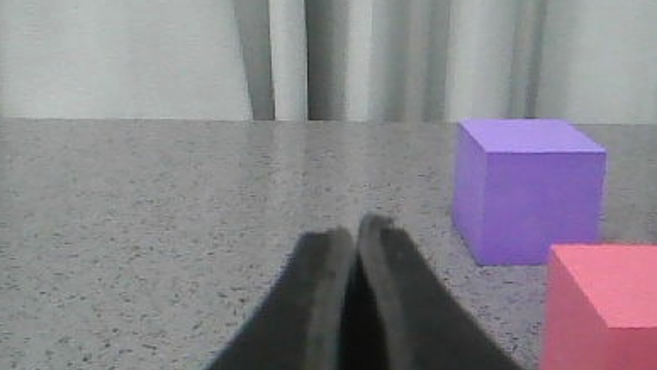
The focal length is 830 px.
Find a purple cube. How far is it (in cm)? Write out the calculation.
Pixel: (528, 175)
Opposite edges: (455, 191), (603, 191)
Size in pixels = 603 - 455 = 148 px
Real size: about 7.9 cm
Depth = focal length * real size / size in pixels = 830 * 7.9 / 148 = 44.3 cm
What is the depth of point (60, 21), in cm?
65.1
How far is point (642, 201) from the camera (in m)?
0.52
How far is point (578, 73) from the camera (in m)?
0.71
